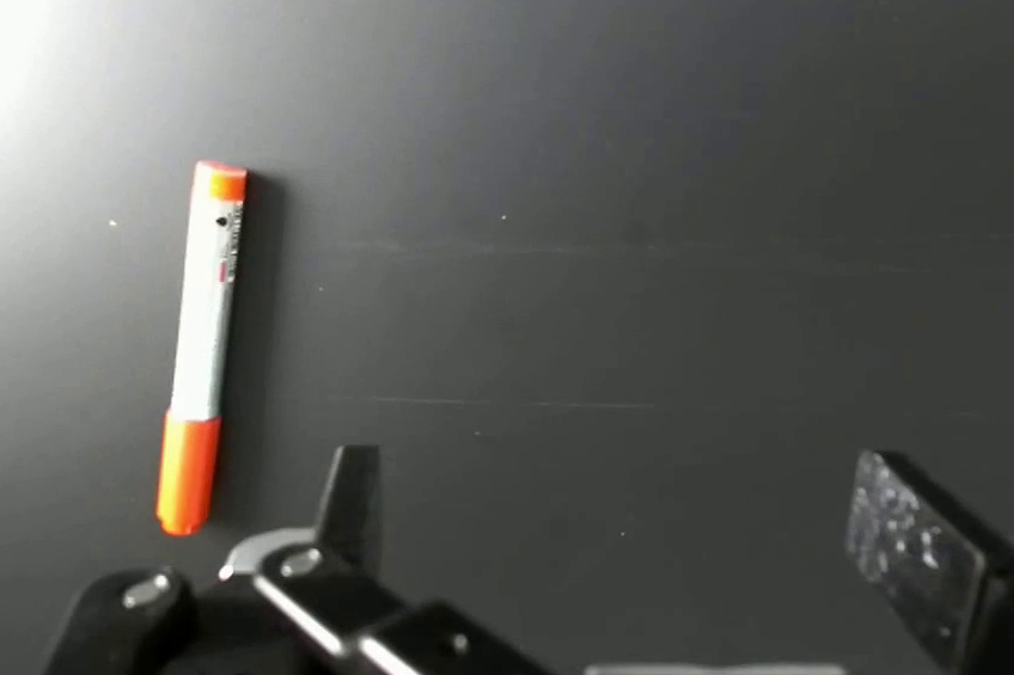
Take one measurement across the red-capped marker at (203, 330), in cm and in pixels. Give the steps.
Real span ~ 14.5 cm
Endpoints: (179, 535), (223, 163)
Span in the image = sqrt((223 - 179)**2 + (535 - 163)**2) = 375 px
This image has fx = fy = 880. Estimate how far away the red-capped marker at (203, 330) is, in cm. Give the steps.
Distance = focal length * real span / span in the image = 880 * 14.5 / 375 = 34.0 cm
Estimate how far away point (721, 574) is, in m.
0.344
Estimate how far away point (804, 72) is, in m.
0.281
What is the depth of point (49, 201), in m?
0.315
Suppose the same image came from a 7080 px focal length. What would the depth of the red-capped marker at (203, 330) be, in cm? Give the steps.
Distance = focal length * real span / span in the image = 7080 * 14.5 / 375 = 273.8 cm
